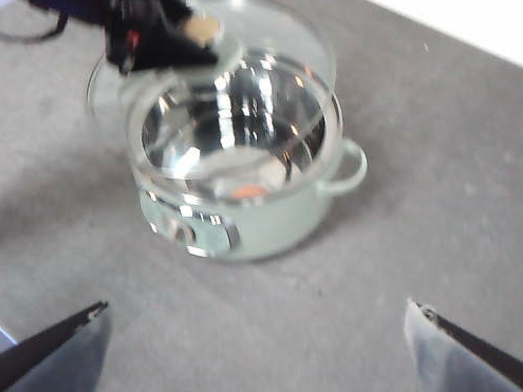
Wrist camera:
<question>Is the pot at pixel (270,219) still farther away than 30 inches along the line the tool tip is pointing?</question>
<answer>No.</answer>
